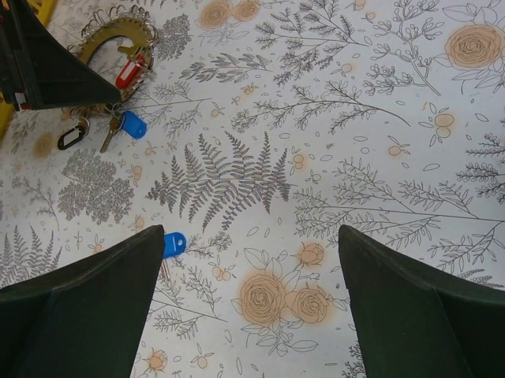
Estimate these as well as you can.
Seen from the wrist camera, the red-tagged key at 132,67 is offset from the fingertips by 14.5 cm to the left.
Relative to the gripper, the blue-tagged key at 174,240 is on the left.
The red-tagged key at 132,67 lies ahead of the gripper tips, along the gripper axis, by 27.2 cm.
